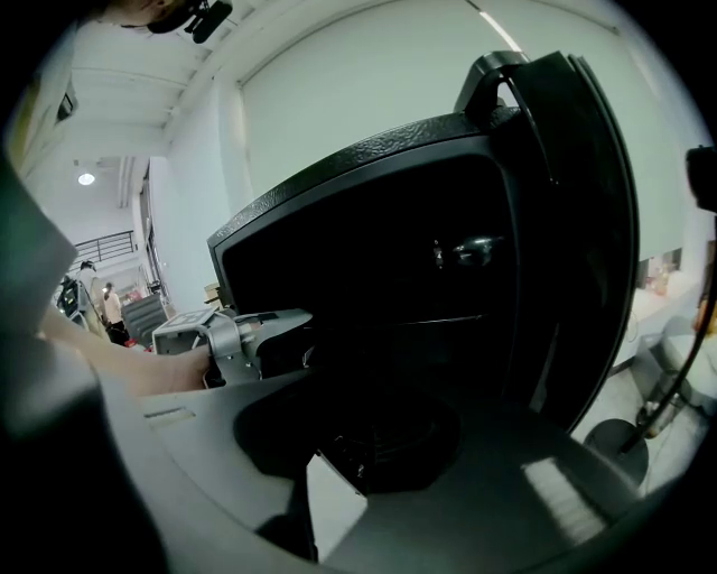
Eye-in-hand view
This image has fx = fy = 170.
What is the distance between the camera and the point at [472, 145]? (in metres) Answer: It's about 0.075 m away.
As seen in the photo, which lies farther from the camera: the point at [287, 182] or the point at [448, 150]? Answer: The farther one is the point at [287, 182].
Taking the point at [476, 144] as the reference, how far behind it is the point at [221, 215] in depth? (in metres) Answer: Around 0.720 m, I think.
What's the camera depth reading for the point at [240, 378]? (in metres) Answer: Close to 0.111 m.
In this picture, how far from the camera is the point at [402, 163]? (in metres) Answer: Its depth is about 0.094 m.
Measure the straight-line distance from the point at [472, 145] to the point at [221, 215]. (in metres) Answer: 1.169 m
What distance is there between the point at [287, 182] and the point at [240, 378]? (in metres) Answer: Around 0.168 m, point to point.
